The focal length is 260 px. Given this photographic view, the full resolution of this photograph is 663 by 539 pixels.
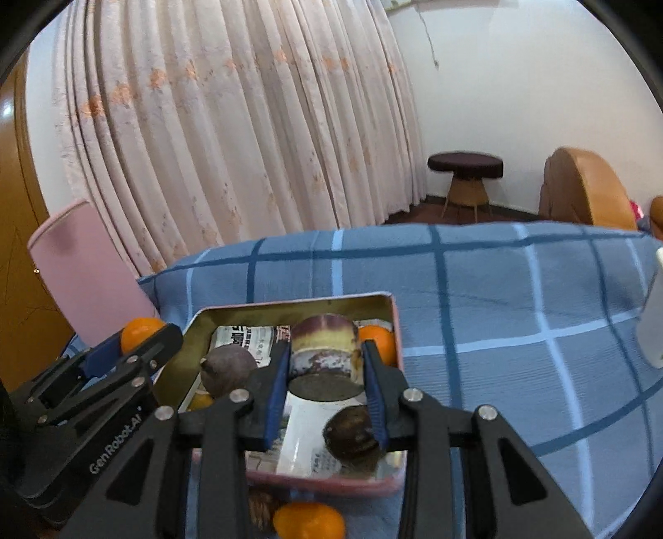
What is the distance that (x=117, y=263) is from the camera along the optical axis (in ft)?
0.885

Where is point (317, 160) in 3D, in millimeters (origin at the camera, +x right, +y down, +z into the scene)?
(-35, -634, 1198)

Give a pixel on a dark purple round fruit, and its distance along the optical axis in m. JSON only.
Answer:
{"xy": [230, 370], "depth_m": 0.180}

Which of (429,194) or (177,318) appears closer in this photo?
(177,318)

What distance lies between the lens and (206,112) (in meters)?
0.795

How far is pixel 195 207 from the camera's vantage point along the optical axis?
873 millimetres

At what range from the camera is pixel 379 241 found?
25.6cm

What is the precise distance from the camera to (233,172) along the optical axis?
3.302 ft

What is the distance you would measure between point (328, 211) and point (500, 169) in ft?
4.263

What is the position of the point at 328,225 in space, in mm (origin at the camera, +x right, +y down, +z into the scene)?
(24, -327, 1399)

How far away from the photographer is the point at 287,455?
0.497 ft

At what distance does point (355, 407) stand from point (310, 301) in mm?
103

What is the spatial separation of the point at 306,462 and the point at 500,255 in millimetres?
251

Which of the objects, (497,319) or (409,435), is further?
(497,319)

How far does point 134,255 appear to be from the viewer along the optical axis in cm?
71.8

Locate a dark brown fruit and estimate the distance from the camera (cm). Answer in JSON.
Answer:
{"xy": [349, 430], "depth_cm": 13.6}

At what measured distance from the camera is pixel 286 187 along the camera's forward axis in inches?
47.11

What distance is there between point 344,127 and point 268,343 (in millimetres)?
1501

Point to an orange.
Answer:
[308,522]

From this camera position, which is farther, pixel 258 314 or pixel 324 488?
pixel 258 314
